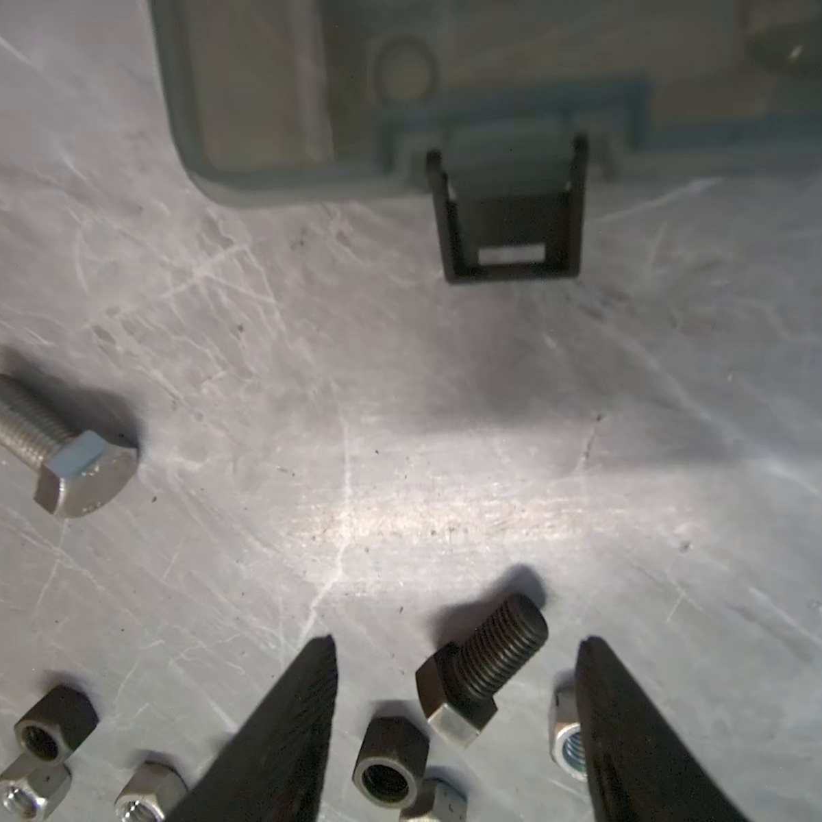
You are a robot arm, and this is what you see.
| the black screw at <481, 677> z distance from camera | 5.3 inches. |
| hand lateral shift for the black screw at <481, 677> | 0.3 inches to the right. |
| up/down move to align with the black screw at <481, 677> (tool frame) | 1.6 inches down. |
